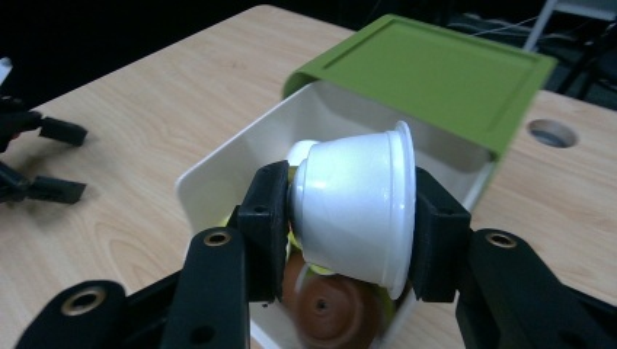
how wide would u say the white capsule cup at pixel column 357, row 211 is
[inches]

1.3 in

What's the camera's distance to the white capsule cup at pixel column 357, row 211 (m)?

0.081 m

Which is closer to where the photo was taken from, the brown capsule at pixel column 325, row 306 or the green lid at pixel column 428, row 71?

the brown capsule

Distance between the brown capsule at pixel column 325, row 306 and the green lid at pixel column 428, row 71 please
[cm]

16.9 cm

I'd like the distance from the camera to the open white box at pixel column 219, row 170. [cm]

19.9 cm

